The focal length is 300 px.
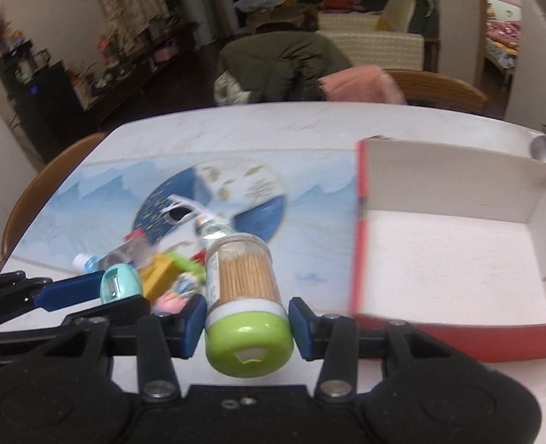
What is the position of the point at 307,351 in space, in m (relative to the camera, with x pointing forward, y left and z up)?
(0.102, -0.013, -0.047)

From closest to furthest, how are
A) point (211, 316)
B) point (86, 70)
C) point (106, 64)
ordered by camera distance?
point (211, 316), point (86, 70), point (106, 64)

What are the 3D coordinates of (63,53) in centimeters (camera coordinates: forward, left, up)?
(205.2, 199.6, 168.7)

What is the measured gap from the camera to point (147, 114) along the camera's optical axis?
2.62 metres

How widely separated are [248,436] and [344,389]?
0.02 meters

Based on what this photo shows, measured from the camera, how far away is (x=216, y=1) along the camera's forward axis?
3826mm

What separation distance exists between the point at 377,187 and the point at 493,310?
21.3cm

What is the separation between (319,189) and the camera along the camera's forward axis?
17.45 inches

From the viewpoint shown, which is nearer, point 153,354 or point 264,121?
point 153,354

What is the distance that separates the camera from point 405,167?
0.34 meters

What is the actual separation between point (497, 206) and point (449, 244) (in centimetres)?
10.1

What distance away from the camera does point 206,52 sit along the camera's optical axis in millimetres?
3795

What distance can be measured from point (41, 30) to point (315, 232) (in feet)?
10.20

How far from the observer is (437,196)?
35.4 centimetres

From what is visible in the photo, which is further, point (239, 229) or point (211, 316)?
point (239, 229)

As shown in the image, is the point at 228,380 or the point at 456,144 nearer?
the point at 228,380

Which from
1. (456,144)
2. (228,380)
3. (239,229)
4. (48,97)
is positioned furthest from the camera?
(48,97)

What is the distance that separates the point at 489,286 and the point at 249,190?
37.2 centimetres

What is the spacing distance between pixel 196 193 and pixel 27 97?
2315mm

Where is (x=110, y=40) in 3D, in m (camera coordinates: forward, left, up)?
(2.578, 1.778, 2.086)

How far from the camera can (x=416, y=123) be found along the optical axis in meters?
0.53

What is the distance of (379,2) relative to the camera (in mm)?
2572

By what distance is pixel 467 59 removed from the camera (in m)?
1.56
